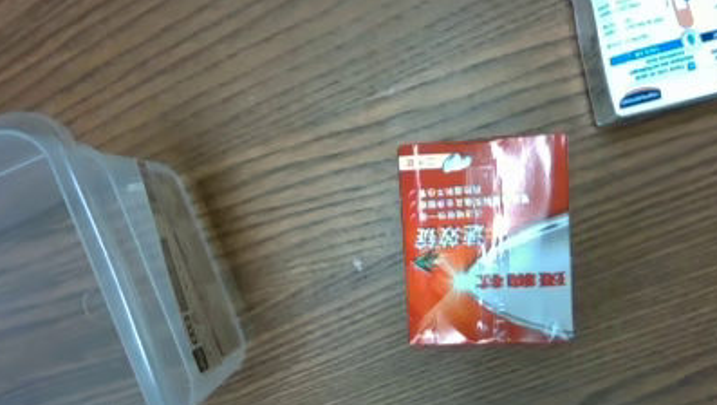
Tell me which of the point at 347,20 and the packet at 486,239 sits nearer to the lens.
the packet at 486,239
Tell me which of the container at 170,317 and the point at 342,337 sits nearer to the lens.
the container at 170,317
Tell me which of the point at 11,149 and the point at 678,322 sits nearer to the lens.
the point at 11,149
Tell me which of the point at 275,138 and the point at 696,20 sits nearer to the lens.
the point at 696,20
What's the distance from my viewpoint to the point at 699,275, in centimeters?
approximately 25.4 cm
